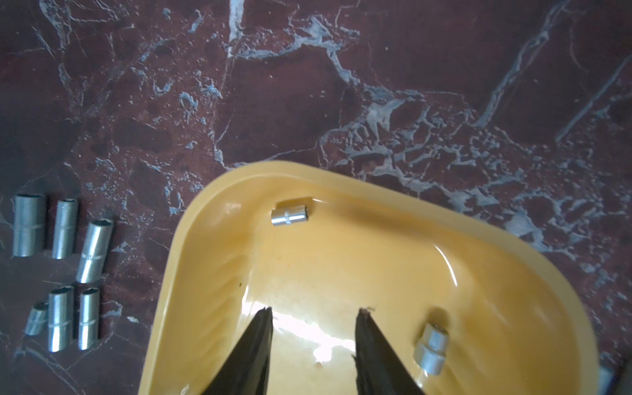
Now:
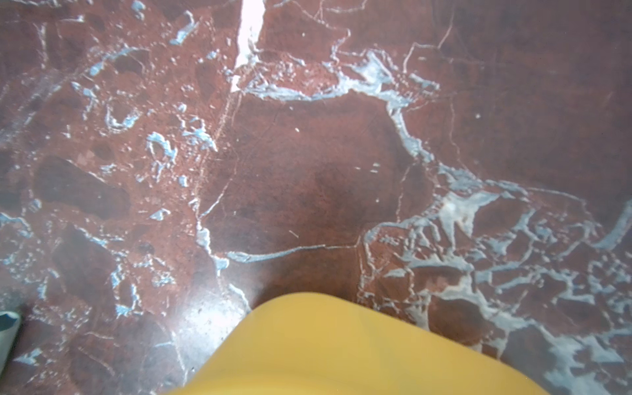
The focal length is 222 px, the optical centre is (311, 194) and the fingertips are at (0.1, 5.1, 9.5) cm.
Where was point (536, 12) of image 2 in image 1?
out of view
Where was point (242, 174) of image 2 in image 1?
[239, 111]
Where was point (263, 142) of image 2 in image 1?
[250, 88]
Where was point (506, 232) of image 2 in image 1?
[412, 124]
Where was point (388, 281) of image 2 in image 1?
[337, 168]
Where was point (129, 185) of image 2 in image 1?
[171, 128]
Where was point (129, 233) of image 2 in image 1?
[173, 160]
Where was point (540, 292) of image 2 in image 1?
[438, 162]
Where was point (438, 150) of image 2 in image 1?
[362, 75]
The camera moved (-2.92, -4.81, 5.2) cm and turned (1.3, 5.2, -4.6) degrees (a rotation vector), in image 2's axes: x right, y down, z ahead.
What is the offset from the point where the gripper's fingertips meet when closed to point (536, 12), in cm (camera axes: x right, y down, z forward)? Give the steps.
Match in image 1: out of view, so can't triangulate
Estimated depth ≈ 9.1 cm
Right of the camera ≈ 9.3 cm
Down from the camera ≈ -7.0 cm
From the fingertips = (right, down, depth) − fingertips = (9.3, -7.0, 9.1) − (0.1, 5.1, 9.5) = (9.2, -12.1, -0.4) cm
If I closed now, would that point be between the fingertips? no
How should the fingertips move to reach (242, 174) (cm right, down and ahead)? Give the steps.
Match in image 1: (239, 111)
Lens distortion: small, but non-square pixels can throw off triangulation
Estimated depth ≈ 10.4 cm
Right of the camera = (x − centre x) × depth / focal length = (242 − 311) × 10.4 / 222 = -3.2 cm
Down from the camera = (y − centre y) × depth / focal length = (174 − 194) × 10.4 / 222 = -0.9 cm
From the fingertips = (right, down, depth) − fingertips = (-3.2, -0.9, 10.4) − (0.1, 5.1, 9.5) = (-3.3, -6.0, 0.9) cm
If I closed now, would that point be between the fingertips? no
